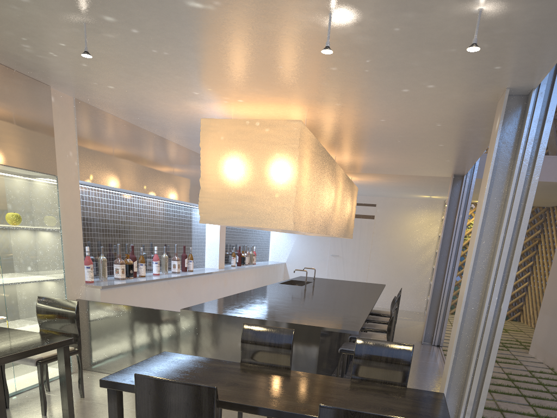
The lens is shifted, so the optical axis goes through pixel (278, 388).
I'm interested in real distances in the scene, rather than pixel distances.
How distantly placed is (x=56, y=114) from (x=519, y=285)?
16.9 ft

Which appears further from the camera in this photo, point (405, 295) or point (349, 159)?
point (405, 295)

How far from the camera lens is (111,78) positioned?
5.47ft

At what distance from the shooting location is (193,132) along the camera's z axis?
2478 mm

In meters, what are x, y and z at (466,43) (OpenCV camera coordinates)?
(0.49, -0.89, 1.16)

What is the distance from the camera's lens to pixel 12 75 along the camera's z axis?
1654mm

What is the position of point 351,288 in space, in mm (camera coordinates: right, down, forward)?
(581, -797, 3557)

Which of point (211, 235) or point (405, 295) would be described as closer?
point (211, 235)

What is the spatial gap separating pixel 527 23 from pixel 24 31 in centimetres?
136

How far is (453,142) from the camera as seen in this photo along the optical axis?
2.24 meters

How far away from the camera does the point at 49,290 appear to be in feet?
6.53

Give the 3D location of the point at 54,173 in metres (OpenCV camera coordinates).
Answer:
(-0.96, -0.92, 1.91)

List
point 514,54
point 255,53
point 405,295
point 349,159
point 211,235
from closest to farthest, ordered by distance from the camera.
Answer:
1. point 514,54
2. point 255,53
3. point 349,159
4. point 211,235
5. point 405,295

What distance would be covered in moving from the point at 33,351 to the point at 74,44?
3.12 ft

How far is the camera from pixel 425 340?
11.8 ft

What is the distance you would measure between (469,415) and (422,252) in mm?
3828

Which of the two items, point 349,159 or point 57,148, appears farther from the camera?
point 349,159

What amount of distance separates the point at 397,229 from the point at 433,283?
2.01m

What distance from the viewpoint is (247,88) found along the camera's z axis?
5.42 ft

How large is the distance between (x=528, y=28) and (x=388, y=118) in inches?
35.7

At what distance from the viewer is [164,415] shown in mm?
984

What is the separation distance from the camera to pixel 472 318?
174 cm

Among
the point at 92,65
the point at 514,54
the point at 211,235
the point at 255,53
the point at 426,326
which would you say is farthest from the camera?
the point at 211,235
